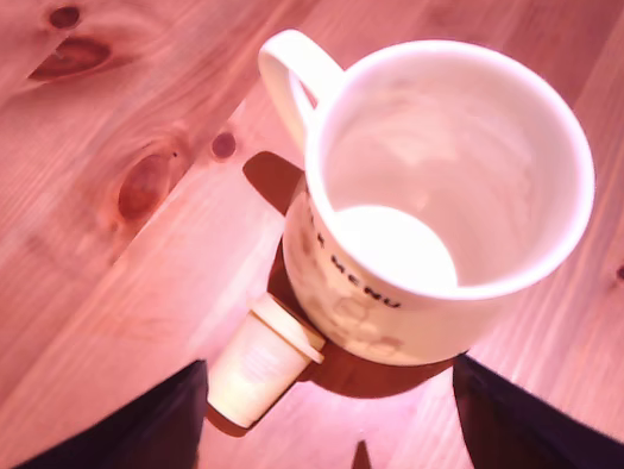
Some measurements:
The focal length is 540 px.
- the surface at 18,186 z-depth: 0.247 meters
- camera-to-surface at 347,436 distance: 0.215 meters
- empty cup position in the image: 447,192
